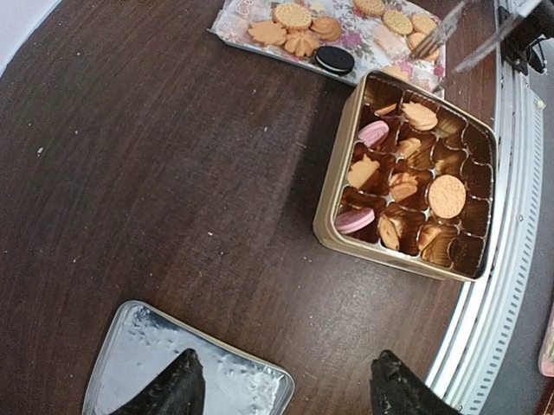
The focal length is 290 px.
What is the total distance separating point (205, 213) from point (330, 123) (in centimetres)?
16.4

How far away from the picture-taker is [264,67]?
0.305m

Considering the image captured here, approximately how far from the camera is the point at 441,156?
276mm

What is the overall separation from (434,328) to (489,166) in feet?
0.645

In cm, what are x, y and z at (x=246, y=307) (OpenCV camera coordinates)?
(-3.6, 8.7, 26.6)

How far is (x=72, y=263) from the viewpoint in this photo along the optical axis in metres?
0.246

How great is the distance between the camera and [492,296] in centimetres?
30.4

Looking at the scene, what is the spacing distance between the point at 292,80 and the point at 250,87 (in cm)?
4.8

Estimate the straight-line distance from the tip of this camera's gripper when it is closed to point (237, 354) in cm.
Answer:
18.5

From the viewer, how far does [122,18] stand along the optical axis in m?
0.292

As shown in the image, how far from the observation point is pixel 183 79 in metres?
0.290

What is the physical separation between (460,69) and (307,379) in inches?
18.60

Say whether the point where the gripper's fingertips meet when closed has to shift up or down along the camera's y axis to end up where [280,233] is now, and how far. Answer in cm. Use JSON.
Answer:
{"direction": "up", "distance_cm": 3.6}

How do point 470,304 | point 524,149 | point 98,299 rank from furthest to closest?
point 524,149, point 470,304, point 98,299

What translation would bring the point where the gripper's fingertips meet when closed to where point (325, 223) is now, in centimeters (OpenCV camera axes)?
(3.4, -4.7, 14.9)

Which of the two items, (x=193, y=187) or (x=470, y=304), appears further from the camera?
(x=470, y=304)

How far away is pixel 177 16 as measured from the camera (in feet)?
0.988

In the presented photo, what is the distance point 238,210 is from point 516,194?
1.262ft

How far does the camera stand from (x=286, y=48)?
0.298 meters

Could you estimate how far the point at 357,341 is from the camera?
0.276 meters

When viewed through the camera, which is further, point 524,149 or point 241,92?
point 524,149

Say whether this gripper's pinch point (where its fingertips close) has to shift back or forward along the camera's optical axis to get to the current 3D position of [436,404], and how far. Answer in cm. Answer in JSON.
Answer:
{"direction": "back", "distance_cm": 3.7}

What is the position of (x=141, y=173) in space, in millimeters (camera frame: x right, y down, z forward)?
(-145, -44, 270)

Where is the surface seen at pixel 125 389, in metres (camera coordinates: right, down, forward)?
(-0.165, 0.179, 0.234)

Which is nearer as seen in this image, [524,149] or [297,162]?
[297,162]

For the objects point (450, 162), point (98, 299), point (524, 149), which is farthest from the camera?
point (524, 149)

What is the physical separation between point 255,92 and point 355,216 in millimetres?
171
